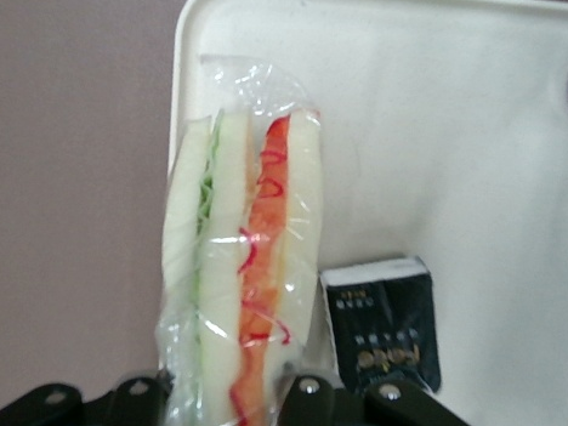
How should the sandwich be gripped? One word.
Gently
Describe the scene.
A sandwich in clear plastic wrap lies on a pale tray, with a small dark packet next to it. Black gripper fingers reach in from the bottom edge. A plain brownish-grey surface shows on the left.
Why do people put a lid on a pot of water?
A lid traps heat, so the water boils sooner.
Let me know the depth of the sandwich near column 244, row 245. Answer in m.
0.138 meters.
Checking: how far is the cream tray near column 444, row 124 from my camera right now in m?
0.238 meters.
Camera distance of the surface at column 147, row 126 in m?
0.233 meters.
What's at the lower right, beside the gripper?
A small black and white packet
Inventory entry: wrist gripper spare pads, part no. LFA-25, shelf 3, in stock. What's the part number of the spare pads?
LFA-25
